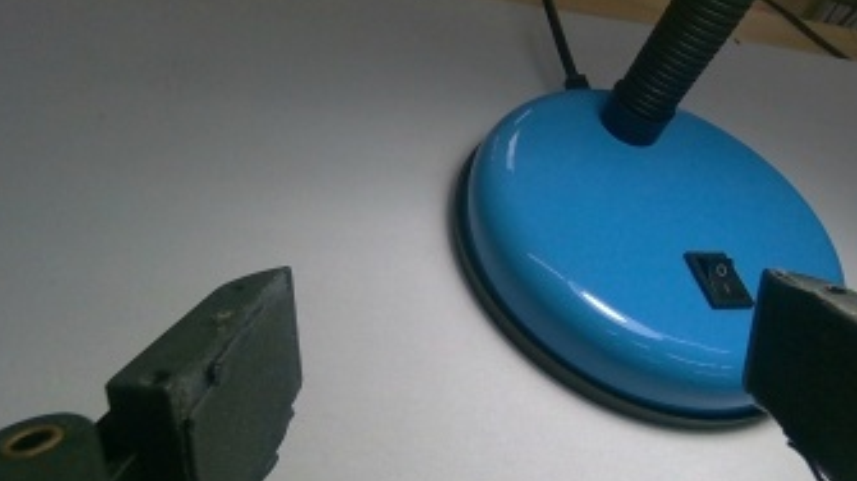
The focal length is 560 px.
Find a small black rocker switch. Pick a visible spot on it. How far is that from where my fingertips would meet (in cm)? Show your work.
Where the fingertips would meet: at (515, 299), depth ≈ 11.2 cm
Small black rocker switch: at (720, 280), depth ≈ 16.9 cm
Ahead = object depth − fingertip depth = 16.9 − 11.2 = 5.7 cm
Right of the fingertips ≈ 6.8 cm
Down from the fingertips ≈ -0.5 cm
Distance = √(ahead² + right² + down²) = √(5.7² + 6.8² + (-0.5)²) = 8.9 cm
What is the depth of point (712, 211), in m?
0.191
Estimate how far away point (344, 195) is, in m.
0.191
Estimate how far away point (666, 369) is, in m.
0.155
